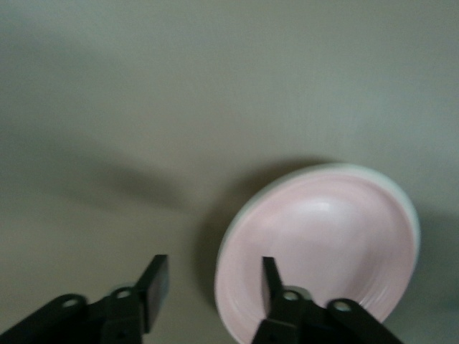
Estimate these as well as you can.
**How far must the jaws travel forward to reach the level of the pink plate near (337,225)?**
3.7 in

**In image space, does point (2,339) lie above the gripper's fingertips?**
no

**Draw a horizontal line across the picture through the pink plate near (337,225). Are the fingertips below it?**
yes

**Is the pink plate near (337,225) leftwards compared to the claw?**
no

